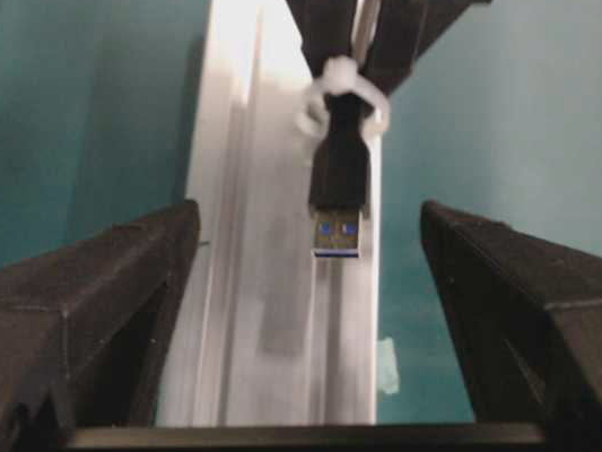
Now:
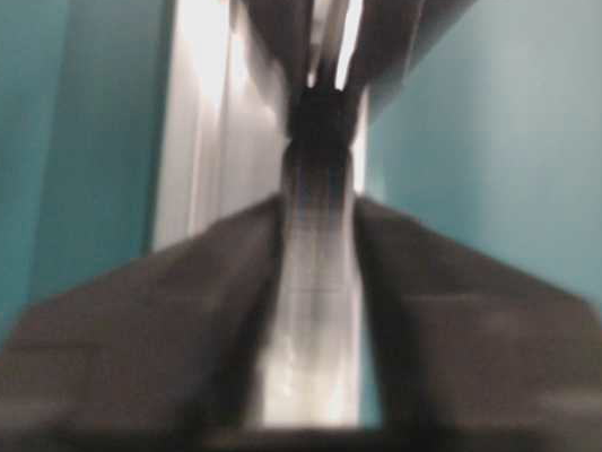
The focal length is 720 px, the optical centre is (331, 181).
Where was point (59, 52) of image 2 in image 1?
[67, 211]
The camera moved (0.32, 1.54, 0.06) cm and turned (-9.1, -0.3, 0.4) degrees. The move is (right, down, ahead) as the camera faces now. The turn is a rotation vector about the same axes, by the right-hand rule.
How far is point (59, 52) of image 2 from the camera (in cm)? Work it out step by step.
In image 1: (67, 211)
Lens distortion: small
With the camera's turn undone = (67, 211) rotated by (9.1, 0.3, -0.4) degrees = (70, 98)
Shift in y = 98 - 52 = 46 px
Pixels from centre = 98 - 181 = -83 px
Depth = (focal length * move down - pixels from centre * move ahead) / shift = (720 * 1.54 - (-83) * 0.06) / 46 = (1108.8 - (-4.98)) / 46 = 1113.78 / 46 = 24.2 cm
